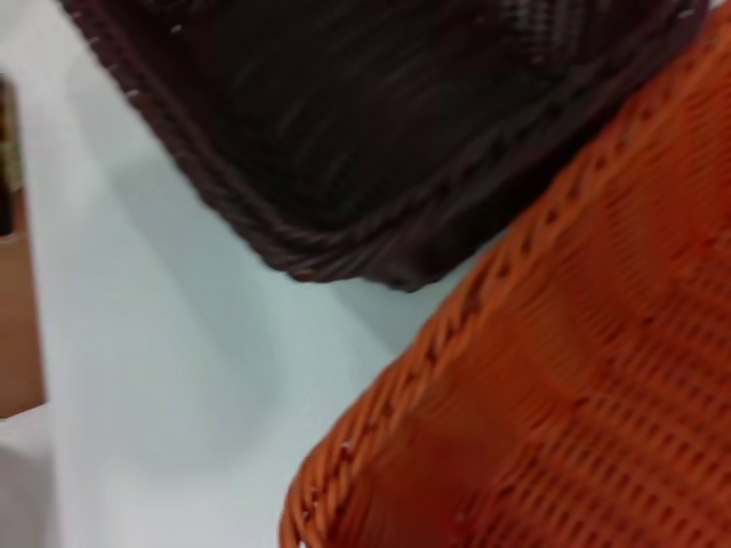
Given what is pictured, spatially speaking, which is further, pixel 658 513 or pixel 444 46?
pixel 444 46

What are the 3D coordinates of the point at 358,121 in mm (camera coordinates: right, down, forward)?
(-8, -79, 353)

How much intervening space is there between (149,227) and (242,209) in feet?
0.59

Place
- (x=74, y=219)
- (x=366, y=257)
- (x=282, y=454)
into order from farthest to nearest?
(x=74, y=219)
(x=282, y=454)
(x=366, y=257)

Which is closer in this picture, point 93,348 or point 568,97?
point 568,97

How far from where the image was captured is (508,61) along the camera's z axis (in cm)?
35.2

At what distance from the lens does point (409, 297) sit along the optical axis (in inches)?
12.66

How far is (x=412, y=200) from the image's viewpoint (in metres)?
0.22

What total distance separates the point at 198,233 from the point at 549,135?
227 millimetres

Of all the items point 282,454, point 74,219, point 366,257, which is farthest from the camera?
point 74,219

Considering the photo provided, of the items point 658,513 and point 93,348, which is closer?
point 658,513

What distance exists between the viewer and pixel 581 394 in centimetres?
27.6

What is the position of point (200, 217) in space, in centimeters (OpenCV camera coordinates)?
(-9.8, -3.3, 39.4)

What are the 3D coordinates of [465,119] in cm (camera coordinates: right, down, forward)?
(4.5, -7.7, 34.1)

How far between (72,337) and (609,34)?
1.091ft

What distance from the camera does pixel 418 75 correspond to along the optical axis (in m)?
0.36

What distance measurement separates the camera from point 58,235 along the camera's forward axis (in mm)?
448

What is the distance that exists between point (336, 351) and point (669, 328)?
5.74 inches

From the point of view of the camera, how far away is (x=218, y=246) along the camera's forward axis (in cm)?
38.1

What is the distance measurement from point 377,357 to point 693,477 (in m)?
0.14

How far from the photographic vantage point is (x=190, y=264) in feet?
1.27

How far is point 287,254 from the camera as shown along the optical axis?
9.29 inches

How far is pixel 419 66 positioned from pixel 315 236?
0.16 meters
